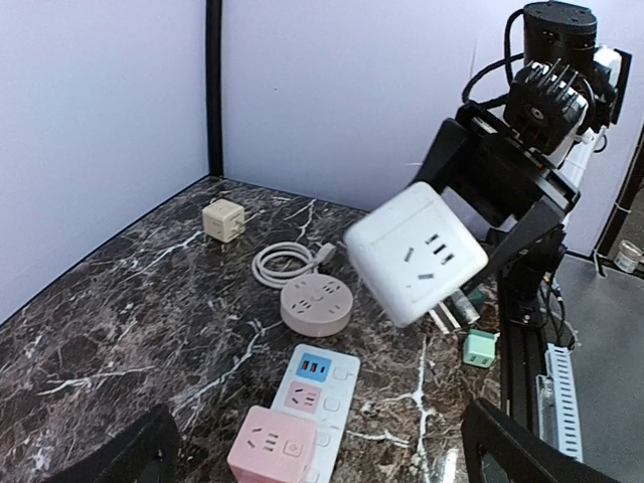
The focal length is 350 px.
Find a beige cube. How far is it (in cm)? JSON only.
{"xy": [222, 215], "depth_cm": 59.0}
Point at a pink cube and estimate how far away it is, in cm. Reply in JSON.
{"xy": [274, 447], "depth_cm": 23.6}
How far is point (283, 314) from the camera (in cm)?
46.2
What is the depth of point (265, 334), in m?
0.45
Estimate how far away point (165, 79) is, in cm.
65.6
